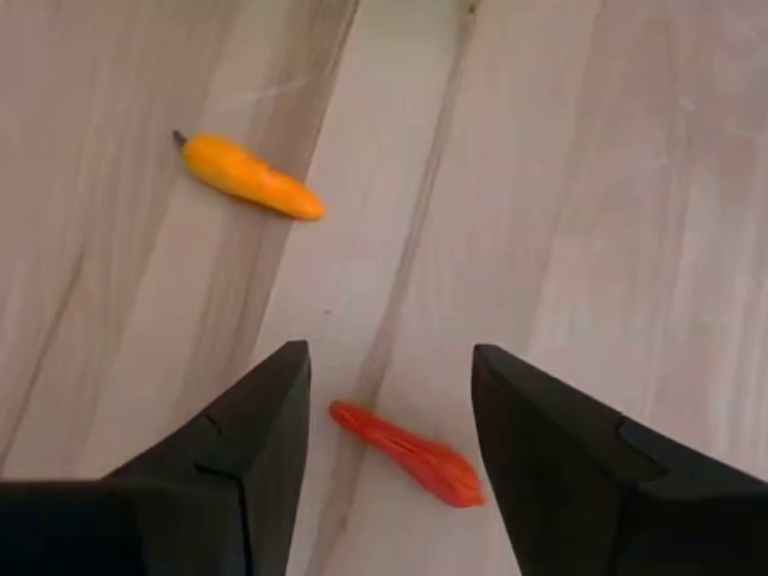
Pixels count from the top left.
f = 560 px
| the orange pepper near (225, 165) in-plane fingertip correction (cm) | left: 5.3, up: 2.1 |
| the red pepper near (438, 467) in-plane fingertip correction (cm) | right: 1.9, down: 6.7 |
| fingertip plane to the red pepper near (438, 467) (cm) | 5.0 |
| end effector to the orange pepper near (225, 165) axial (cm) | 10.0 |
